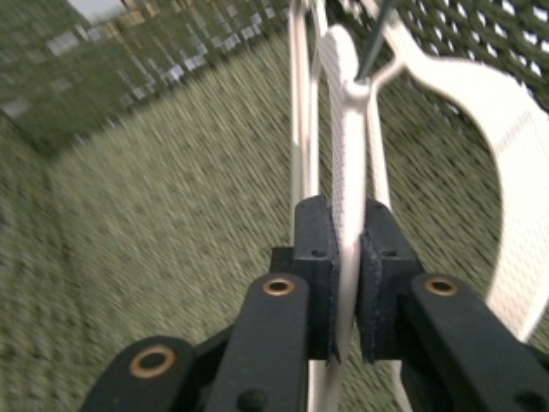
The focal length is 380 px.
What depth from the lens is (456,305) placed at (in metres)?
0.064

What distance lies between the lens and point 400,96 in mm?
242

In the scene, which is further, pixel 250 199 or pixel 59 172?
pixel 59 172

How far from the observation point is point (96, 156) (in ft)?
0.924

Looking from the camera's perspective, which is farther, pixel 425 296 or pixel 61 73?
pixel 61 73

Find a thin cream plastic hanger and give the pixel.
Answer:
(348, 172)

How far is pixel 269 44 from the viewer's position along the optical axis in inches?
11.54

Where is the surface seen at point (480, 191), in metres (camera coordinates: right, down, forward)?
(0.116, -0.008, 0.204)

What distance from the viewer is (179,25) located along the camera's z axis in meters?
0.264

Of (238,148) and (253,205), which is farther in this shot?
(238,148)

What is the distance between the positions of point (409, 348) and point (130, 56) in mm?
265

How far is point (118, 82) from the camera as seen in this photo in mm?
275

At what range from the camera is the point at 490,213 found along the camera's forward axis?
0.648 feet

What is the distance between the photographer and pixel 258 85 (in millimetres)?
277

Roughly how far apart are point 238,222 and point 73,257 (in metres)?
0.110

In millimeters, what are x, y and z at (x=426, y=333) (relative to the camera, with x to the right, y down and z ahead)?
(26, 21, 62)

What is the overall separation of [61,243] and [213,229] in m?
0.100

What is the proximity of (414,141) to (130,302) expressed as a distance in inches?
7.78
